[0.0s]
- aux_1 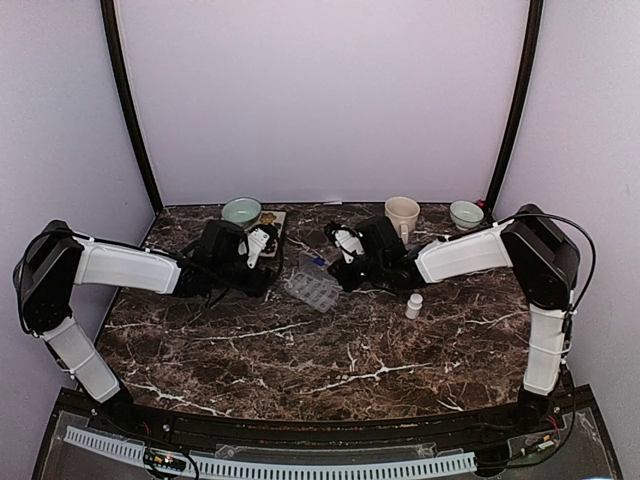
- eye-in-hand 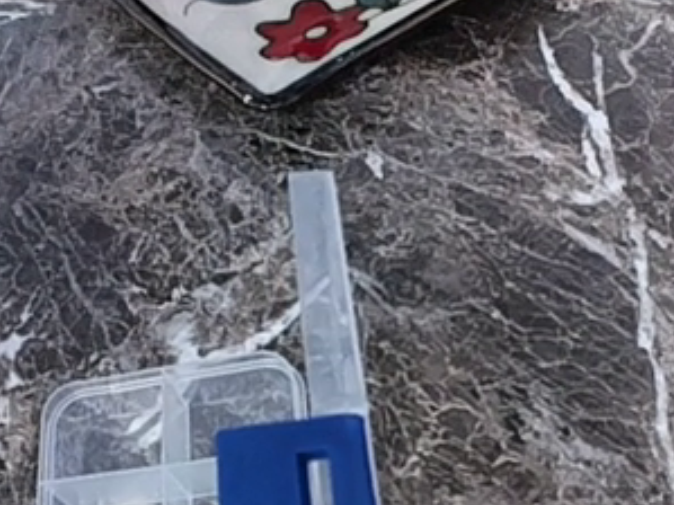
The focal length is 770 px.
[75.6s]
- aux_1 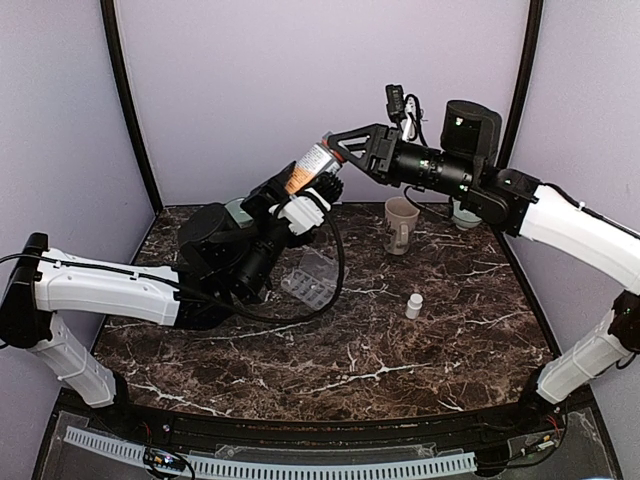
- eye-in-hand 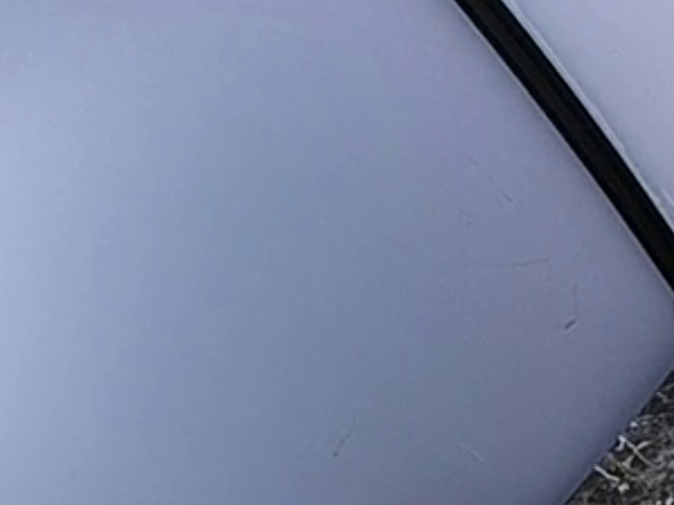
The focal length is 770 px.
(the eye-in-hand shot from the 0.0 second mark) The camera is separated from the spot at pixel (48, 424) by 195 mm.
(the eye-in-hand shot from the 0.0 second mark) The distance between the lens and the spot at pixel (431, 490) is 173 mm.
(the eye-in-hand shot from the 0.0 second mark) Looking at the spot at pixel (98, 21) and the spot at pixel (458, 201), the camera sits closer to the spot at pixel (458, 201).
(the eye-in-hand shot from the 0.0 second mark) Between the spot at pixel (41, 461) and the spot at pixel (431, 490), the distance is 102 mm.
